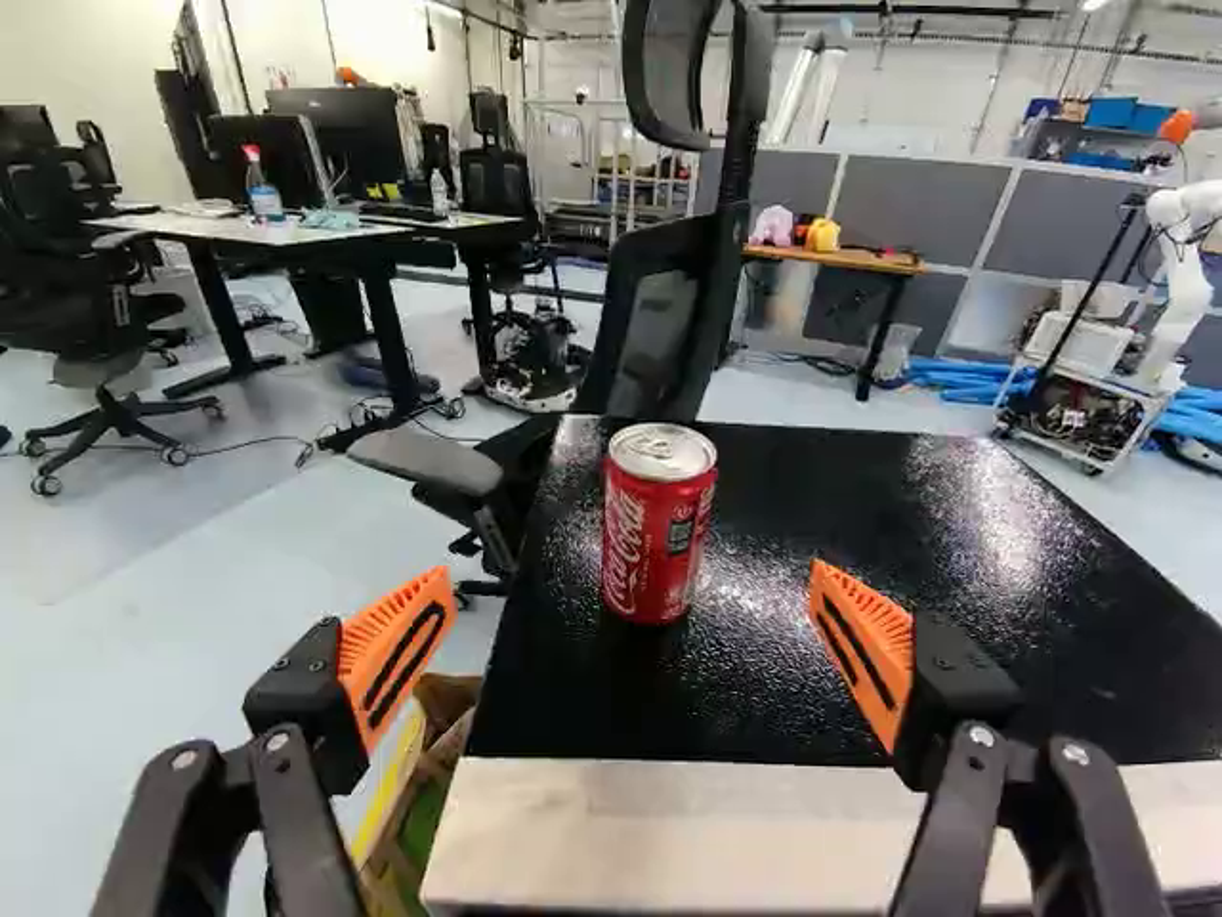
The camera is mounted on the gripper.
Query: Along whichever side is longest, how long is the red can near (652,545)?
Result: about 116 mm
Query: width of the red can near (652,545)?
Result: about 53 mm
Query: Give the depth of the red can near (652,545) relative to the camera.
Result: about 232 mm
Query: Tell which is farther away: the office chair near (659,325) or the links near (957,822).
Result: the office chair
Query: Estimate the real-world distance between the red can near (652,545) and the links near (957,822).
Result: about 157 mm
